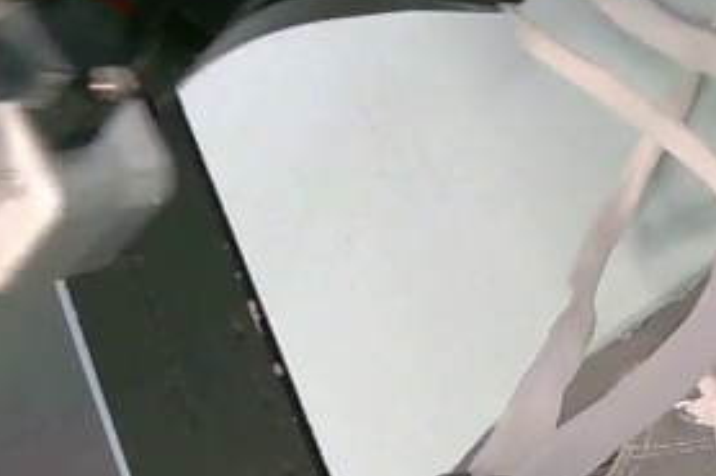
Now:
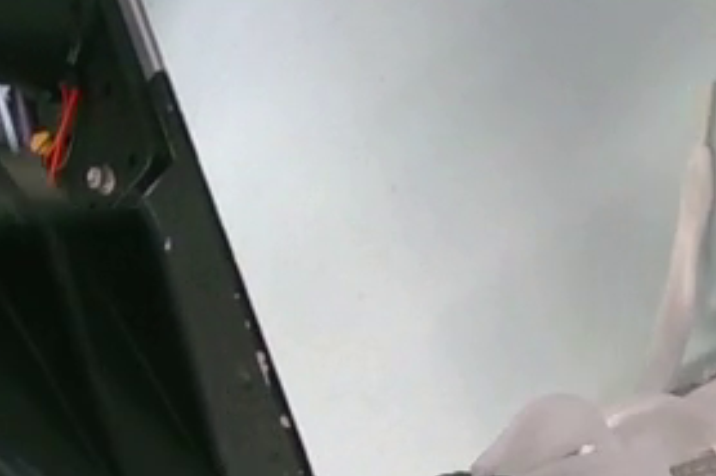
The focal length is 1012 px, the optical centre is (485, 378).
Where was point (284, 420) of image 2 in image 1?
[277, 368]
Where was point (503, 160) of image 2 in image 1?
[483, 92]
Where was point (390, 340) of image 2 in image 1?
[378, 282]
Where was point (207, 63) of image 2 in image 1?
hidden
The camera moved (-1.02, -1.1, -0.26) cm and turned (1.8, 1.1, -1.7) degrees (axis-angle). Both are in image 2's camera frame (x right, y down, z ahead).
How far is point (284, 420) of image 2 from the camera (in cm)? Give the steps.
Match in image 1: (277, 368)
Lens distortion: small
Corrected for the turn = (277, 368) rotated by (-1.8, -1.1, 1.7) degrees = (257, 393)
Disparity in x = 257 - 284 = -27 px
Pixels from centre = 257 - 485 = -228 px
Depth = (focal length * move right - pixels from centre * move ahead) / disparity = (1012 * (-1.02) - (-228) * (-0.26)) / (-27) = (-1032.24 - 59.28) / (-27) = -1091.52 / (-27) = 40.4 cm
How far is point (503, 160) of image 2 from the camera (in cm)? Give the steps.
Match in image 1: (483, 92)
Lens distortion: small
Corrected for the turn = (483, 92) rotated by (-1.8, -1.1, 1.7) degrees = (472, 126)
Disparity in y = 126 - 160 = -34 px
Pixels from centre = 126 - 378 = -252 px
Depth = (focal length * move down - pixels from centre * move ahead) / disparity = (1012 * (-1.1) - (-252) * (-0.26)) / (-34) = (-1113.2 - 65.52) / (-34) = -1178.72 / (-34) = 34.7 cm
